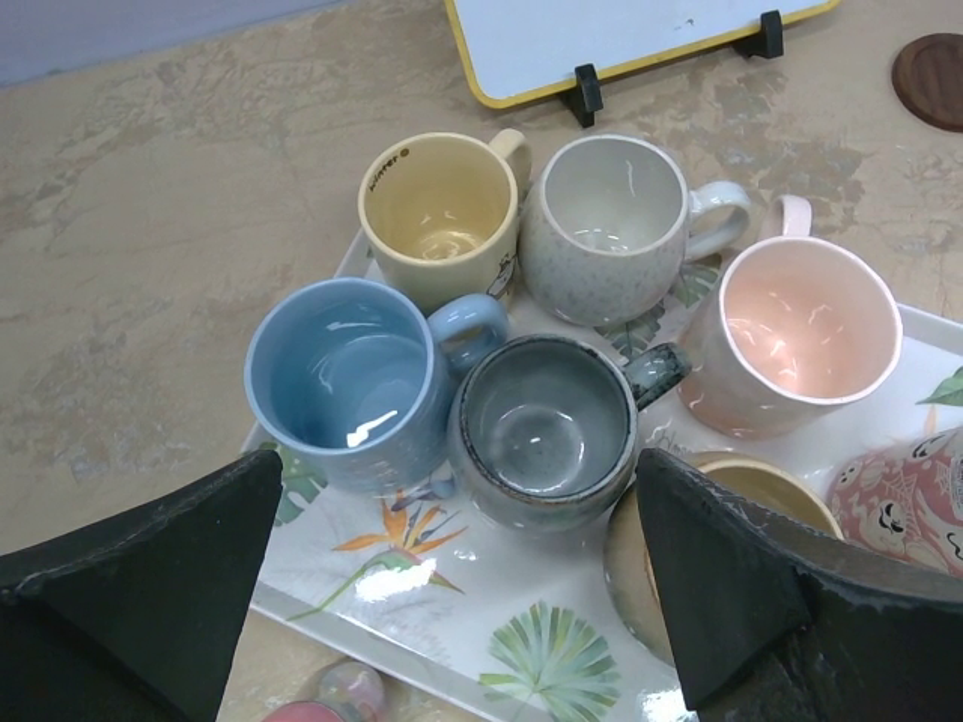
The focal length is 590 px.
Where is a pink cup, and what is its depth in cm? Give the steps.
Pixel: (793, 339)
Opposite edges: (726, 434), (857, 255)
Size in the image = sqrt((857 - 726)^2 + (434 - 255)^2) = 222 px
Actual size ≈ 11.3 cm
Depth = focal length * actual size / size in the image = 590 * 11.3 / 222 = 30.0 cm
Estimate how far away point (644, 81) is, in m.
0.442
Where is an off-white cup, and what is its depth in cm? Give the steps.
Pixel: (440, 196)
Opposite edges: (442, 132), (449, 300)
Size in the image = sqrt((449 - 442)^2 + (300 - 132)^2) = 168 px
Actual size ≈ 8.9 cm
Depth = focal length * actual size / size in the image = 590 * 8.9 / 168 = 31.3 cm
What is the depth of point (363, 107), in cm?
43.9
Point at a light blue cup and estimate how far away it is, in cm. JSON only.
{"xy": [349, 375], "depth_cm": 34.5}
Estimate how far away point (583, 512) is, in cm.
26.0
